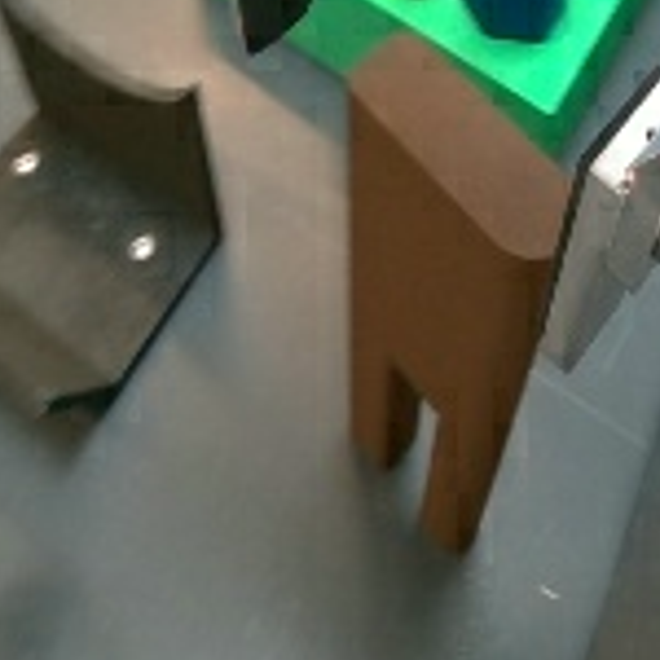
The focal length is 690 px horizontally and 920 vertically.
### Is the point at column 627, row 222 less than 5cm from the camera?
No

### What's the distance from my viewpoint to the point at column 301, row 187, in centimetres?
35.2cm

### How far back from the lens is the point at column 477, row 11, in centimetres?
31.8cm

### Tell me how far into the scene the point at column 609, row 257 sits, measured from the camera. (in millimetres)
111mm

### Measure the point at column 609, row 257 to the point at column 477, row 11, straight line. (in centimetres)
23.4cm

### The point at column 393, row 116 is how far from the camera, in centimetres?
16.3cm

